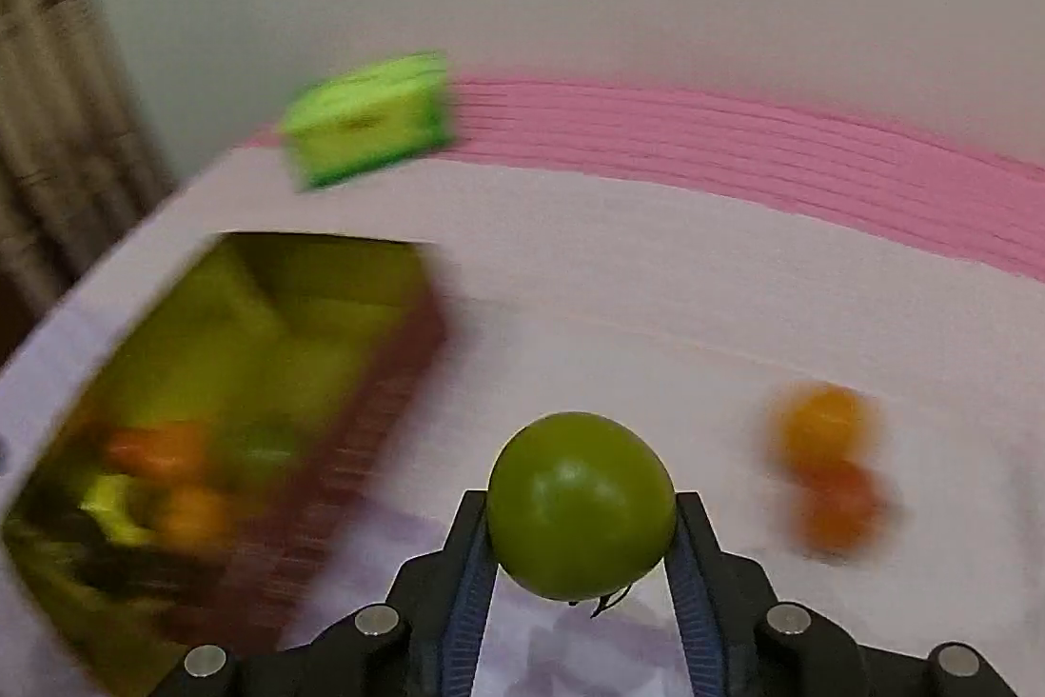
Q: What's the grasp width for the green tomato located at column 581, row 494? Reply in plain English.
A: 3.5 cm or so.
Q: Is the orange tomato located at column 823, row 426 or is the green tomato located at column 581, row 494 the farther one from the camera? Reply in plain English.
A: The orange tomato.
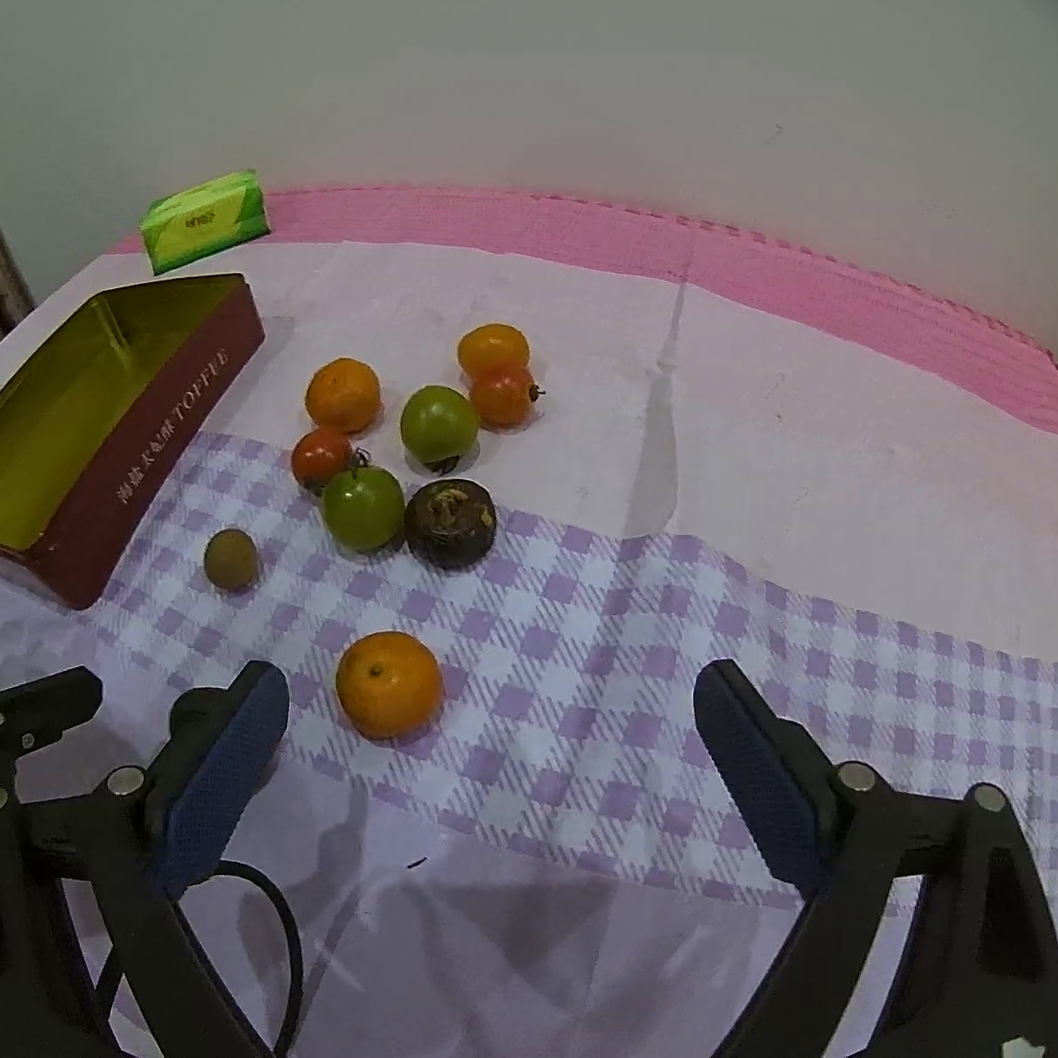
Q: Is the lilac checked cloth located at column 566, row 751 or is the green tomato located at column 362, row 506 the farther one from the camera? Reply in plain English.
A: The green tomato.
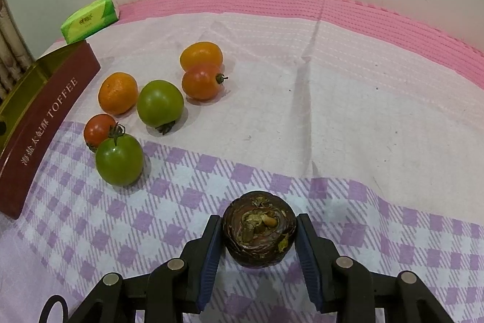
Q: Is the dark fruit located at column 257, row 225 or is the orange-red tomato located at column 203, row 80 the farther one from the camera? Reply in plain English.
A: The orange-red tomato.
